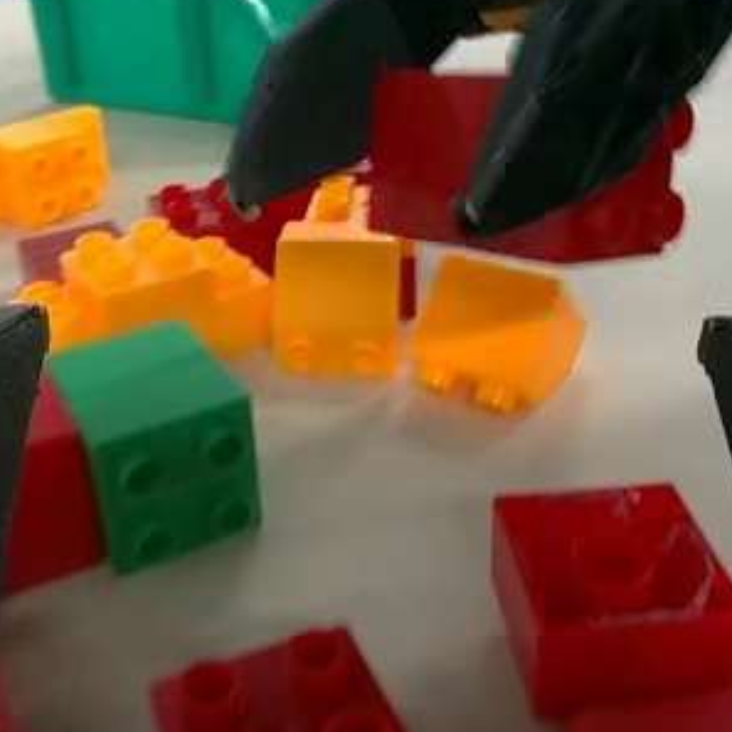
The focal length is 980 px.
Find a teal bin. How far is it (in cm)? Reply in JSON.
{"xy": [156, 16], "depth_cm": 43.5}
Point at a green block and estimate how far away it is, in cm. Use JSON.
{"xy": [163, 415], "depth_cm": 17.0}
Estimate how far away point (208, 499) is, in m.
0.180
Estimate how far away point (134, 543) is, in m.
0.176
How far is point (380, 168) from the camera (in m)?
0.192
